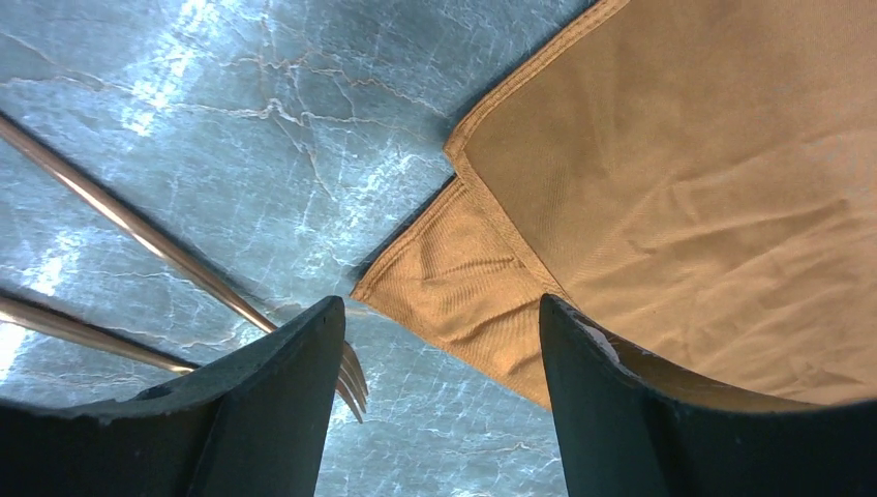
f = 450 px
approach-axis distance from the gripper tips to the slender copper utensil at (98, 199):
0.039 metres
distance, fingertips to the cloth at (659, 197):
0.150 metres
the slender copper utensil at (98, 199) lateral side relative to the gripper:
left
